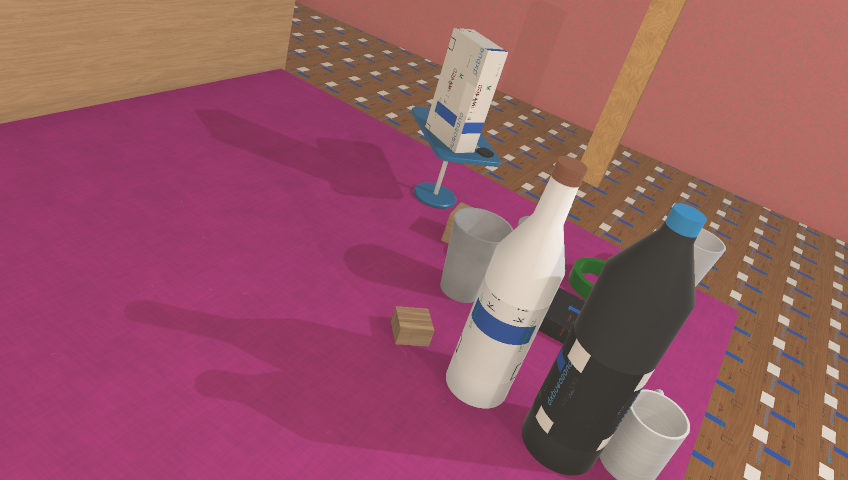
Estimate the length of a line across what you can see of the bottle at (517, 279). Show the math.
Physical span ≈ 7.2 cm
Opposite edges: (488, 268), (554, 294)
Span in the image = √((554 - 488)² + (294 - 268)²) = 71 px
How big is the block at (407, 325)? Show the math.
Physical span ≈ 5.1 cm
Opposite edges: (391, 324), (432, 327)
Span in the image = √((432 - 391)² + (327 - 324)²) = 41 px
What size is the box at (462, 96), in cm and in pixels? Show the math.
Physical span ≈ 17.1 cm
Opposite edges: (446, 145), (482, 35)
Span in the image = √((482 - 446)² + (145 - 35)²) = 116 px
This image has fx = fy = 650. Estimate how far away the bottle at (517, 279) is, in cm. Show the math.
Depth = focal length · physical span / span in the image = 650 · 7.2 / 71 = 65.9 cm
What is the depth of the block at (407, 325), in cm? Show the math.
Depth = focal length · physical span / span in the image = 650 · 5.1 / 41 = 80.9 cm
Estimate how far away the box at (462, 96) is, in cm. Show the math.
Depth = focal length · physical span / span in the image = 650 · 17.1 / 116 = 95.8 cm
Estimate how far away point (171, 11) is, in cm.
111.2
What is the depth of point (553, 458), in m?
0.686
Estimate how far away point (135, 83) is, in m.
1.123
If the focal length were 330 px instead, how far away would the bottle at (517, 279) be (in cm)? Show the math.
Depth = focal length · physical span / span in the image = 330 · 7.2 / 71 = 33.5 cm
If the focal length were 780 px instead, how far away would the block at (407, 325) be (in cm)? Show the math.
Depth = focal length · physical span / span in the image = 780 · 5.1 / 41 = 97.0 cm
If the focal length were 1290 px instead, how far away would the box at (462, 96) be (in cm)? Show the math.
Depth = focal length · physical span / span in the image = 1290 · 17.1 / 116 = 190.2 cm
